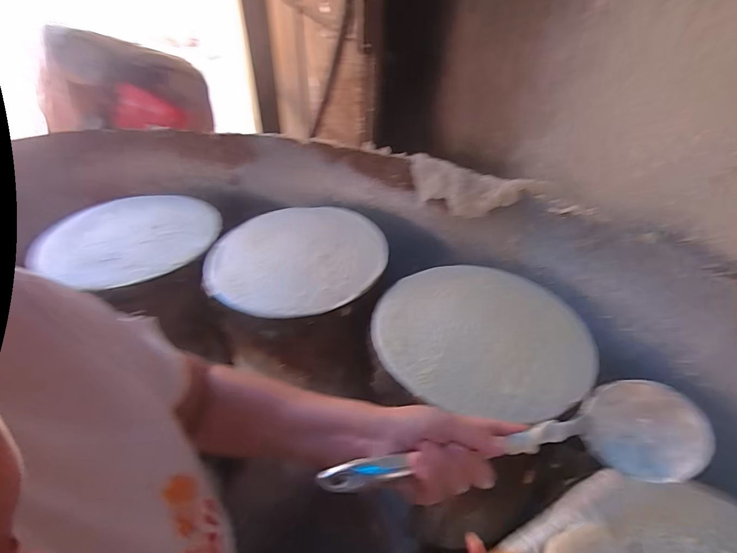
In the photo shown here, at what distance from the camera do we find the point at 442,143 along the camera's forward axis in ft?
4.654

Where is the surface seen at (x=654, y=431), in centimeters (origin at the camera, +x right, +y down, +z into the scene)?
(27.0, 14.7, 36.9)

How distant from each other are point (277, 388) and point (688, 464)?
1.239 feet

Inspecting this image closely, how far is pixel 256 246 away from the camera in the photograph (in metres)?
0.886

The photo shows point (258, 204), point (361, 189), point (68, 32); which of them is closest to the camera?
point (361, 189)

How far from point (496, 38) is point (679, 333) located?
911 millimetres

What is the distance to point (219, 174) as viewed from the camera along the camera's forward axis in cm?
116.5

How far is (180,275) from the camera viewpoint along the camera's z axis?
0.844 meters

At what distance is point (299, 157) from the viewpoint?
3.509 feet

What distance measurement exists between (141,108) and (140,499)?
7.099 feet

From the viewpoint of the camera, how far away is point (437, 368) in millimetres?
631

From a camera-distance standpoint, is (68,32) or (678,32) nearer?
(678,32)

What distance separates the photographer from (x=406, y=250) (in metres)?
1.077

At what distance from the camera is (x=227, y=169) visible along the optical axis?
115.3cm

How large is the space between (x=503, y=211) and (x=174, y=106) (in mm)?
1798

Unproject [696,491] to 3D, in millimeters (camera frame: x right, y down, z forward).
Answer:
(426, 279, 507)

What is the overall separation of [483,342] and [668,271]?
0.367 meters

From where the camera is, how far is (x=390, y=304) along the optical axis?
757 millimetres

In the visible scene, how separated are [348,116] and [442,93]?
1.182ft

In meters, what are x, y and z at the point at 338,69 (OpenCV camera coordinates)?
(-0.095, -0.662, 1.254)

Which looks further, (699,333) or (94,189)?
(94,189)

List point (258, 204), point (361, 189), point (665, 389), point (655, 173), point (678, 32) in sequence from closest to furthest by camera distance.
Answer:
point (665, 389)
point (678, 32)
point (655, 173)
point (361, 189)
point (258, 204)
